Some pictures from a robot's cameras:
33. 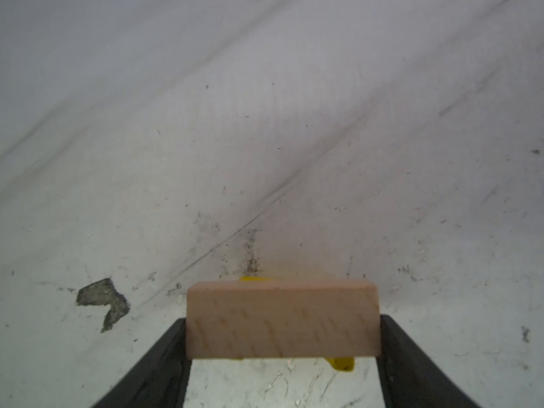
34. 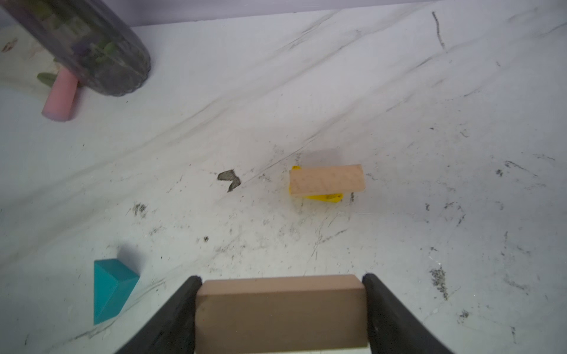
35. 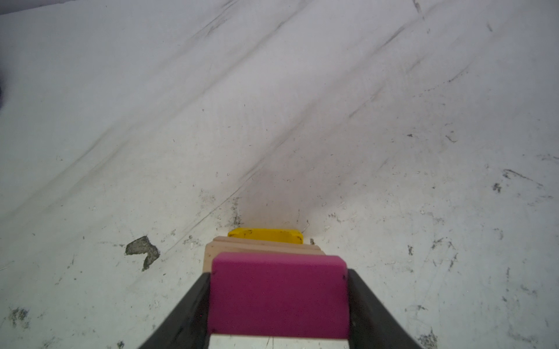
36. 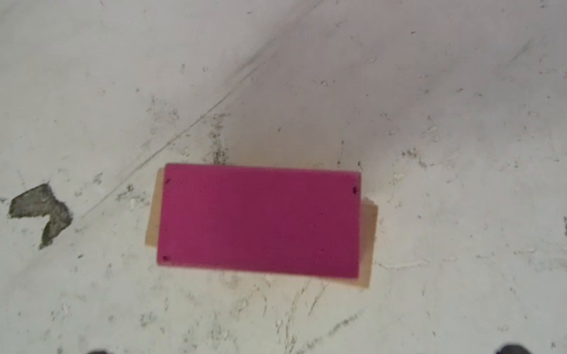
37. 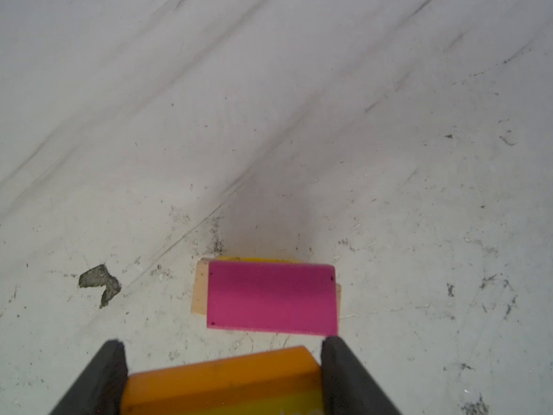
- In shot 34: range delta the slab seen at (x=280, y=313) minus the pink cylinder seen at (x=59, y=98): -20.4 centimeters
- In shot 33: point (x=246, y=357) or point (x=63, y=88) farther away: Point (x=63, y=88)
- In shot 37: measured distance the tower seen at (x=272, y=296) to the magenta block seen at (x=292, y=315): 1.2 centimeters
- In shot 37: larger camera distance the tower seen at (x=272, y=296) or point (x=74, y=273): Point (x=74, y=273)
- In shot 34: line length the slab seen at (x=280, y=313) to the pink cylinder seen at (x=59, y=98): 41.3 centimeters
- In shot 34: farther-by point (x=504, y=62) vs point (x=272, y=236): 4.3 centimeters
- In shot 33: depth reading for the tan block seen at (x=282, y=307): 8.8 centimeters
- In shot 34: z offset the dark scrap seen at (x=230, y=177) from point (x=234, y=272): 3.4 centimeters
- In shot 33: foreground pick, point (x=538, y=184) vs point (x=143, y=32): Point (x=538, y=184)
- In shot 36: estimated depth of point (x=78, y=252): 22.3 centimeters
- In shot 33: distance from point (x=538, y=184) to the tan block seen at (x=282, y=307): 16.4 centimeters
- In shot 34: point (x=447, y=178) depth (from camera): 23.6 centimeters
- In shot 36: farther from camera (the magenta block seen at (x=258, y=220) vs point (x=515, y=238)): Point (x=515, y=238)
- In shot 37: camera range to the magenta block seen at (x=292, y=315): 15.6 centimeters
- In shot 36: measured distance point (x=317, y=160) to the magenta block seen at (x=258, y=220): 7.6 centimeters
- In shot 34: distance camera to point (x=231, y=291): 8.7 centimeters
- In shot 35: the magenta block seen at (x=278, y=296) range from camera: 8.6 centimeters
